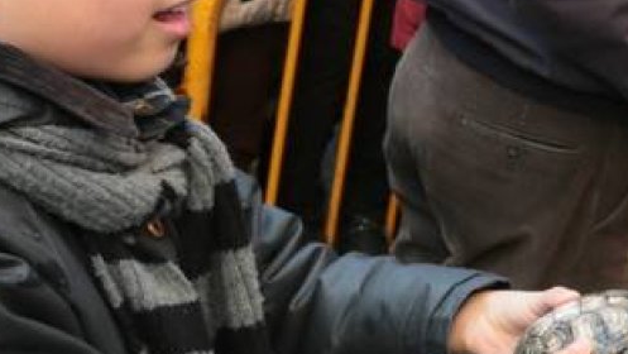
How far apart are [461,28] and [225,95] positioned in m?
1.39

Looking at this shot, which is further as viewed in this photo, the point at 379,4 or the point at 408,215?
the point at 379,4

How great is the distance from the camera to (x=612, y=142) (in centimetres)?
247

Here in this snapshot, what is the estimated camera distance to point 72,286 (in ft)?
4.27

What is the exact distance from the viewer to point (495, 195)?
245 cm

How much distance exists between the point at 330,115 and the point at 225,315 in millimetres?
2458

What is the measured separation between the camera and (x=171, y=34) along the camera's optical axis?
4.58ft

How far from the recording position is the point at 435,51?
8.28 ft

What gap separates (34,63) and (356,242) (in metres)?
2.98

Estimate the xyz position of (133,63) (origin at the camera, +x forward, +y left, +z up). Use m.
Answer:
(1.38, 0.20, 0.12)

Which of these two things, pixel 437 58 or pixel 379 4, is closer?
pixel 437 58

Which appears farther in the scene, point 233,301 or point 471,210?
point 471,210

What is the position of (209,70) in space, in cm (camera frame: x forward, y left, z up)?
(290, 24, 25)

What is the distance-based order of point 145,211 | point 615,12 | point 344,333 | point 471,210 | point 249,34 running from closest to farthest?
point 145,211, point 344,333, point 615,12, point 471,210, point 249,34

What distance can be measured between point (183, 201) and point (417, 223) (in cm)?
132

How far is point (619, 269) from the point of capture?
2745 mm

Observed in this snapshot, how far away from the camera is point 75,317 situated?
1280 mm

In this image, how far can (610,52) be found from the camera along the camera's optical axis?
7.14ft

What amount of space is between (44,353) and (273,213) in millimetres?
624

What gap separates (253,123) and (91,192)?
2.51 metres

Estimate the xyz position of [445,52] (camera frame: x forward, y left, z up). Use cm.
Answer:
(250, -27, 25)

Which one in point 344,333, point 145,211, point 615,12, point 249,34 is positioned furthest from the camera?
point 249,34

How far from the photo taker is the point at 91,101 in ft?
4.32
